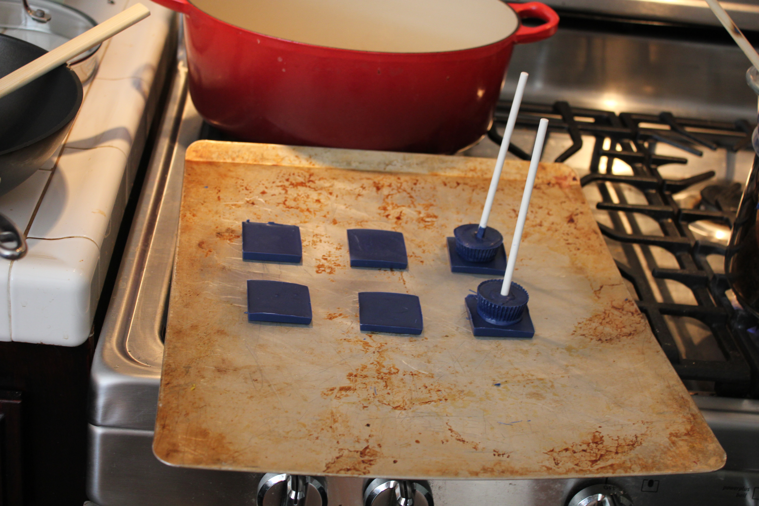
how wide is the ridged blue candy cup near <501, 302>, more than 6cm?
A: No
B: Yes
A
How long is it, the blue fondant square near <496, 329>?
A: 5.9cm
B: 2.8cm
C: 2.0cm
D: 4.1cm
D
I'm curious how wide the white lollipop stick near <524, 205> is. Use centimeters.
0.5cm.
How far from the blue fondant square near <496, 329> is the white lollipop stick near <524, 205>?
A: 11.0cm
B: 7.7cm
B
